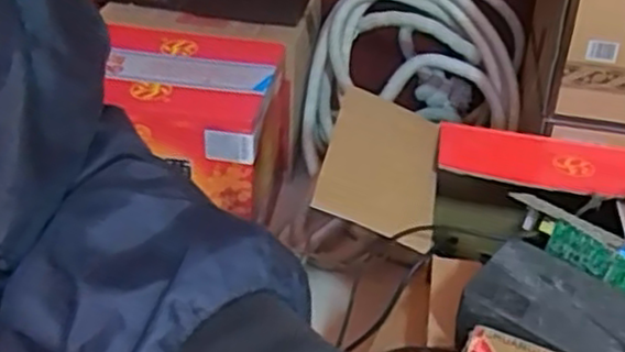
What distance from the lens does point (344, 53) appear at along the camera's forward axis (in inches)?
52.35

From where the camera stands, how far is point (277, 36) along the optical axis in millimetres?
1275

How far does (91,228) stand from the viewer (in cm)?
29.0

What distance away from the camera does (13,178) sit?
0.28 metres

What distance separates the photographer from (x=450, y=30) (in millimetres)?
1322

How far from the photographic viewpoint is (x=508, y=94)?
1.32 m

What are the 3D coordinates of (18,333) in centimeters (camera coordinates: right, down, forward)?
(-10.4, 5.5, 30.0)

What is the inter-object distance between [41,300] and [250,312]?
80 mm

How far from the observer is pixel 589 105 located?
1.02 metres

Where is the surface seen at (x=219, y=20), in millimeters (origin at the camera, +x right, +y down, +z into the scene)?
(-154, -266, 1294)

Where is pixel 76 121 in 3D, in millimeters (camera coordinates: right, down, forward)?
(-94, -23, 321)

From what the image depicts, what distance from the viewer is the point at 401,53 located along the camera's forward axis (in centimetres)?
142.7

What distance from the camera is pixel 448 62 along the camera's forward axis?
134.0 cm
